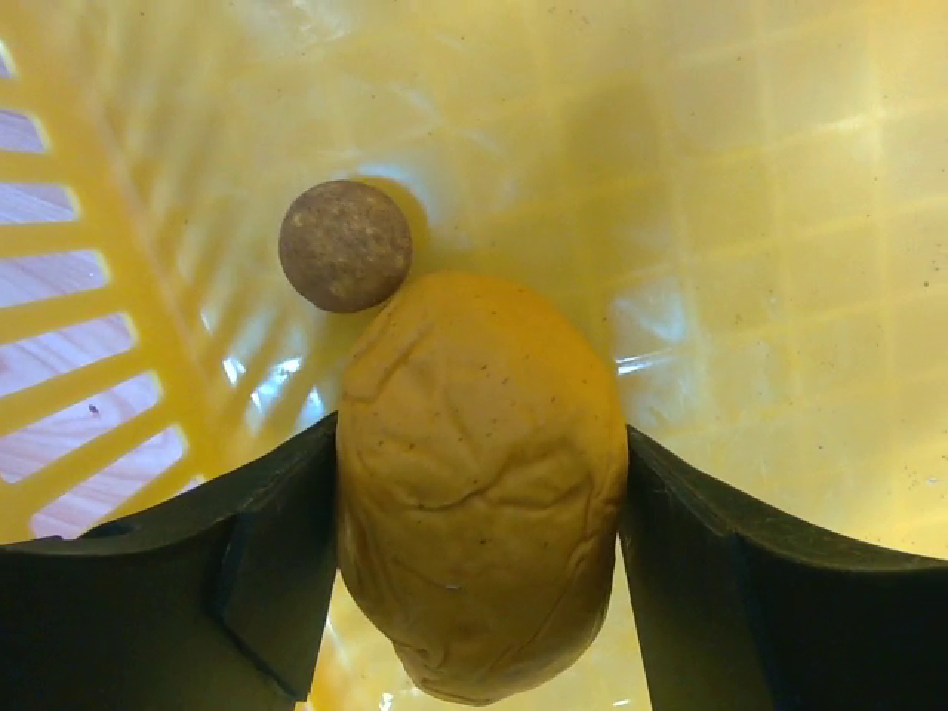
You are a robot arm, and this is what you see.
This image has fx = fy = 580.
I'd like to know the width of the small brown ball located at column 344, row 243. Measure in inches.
The small brown ball located at column 344, row 243: about 1.1 in.
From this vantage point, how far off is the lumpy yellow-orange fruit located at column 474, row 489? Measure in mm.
Somewhere near 102 mm.
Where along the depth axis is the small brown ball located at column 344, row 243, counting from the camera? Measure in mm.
The small brown ball located at column 344, row 243 sits about 119 mm away.
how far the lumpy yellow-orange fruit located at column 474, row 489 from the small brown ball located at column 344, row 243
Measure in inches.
It comes to 2.2 in.
